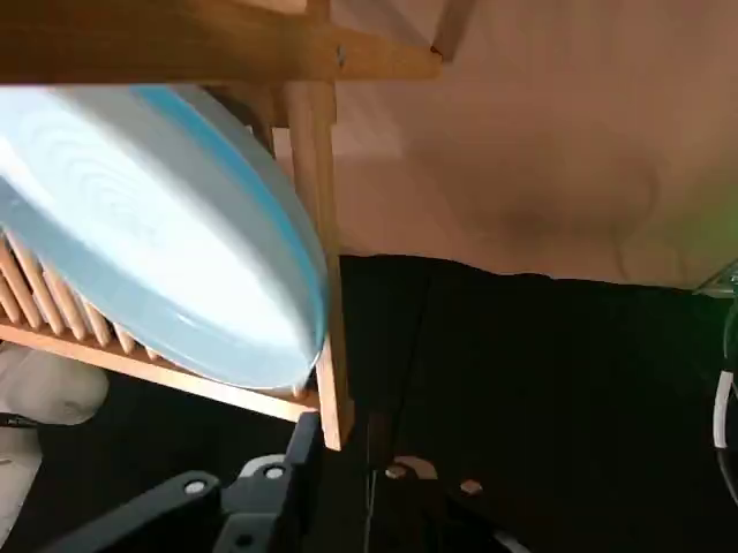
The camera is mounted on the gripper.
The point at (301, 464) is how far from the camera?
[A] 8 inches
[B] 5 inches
[B] 5 inches
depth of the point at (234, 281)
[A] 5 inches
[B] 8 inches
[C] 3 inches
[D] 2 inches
[B] 8 inches
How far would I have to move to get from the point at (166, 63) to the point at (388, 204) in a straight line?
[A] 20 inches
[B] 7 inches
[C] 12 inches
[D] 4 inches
[A] 20 inches
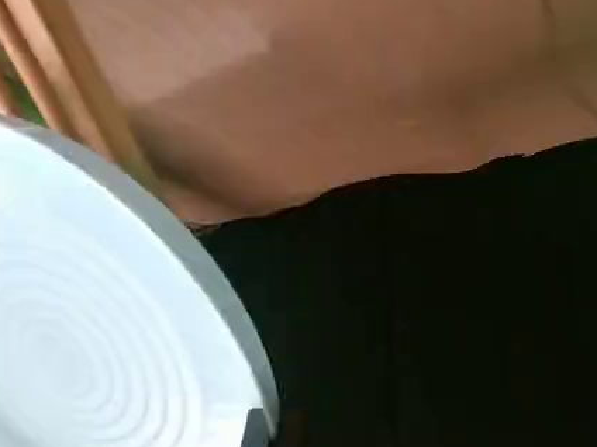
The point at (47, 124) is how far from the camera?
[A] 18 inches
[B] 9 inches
[B] 9 inches
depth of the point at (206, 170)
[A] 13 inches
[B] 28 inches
[B] 28 inches
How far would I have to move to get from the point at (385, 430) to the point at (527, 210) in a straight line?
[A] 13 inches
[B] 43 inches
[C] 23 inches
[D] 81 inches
[A] 13 inches
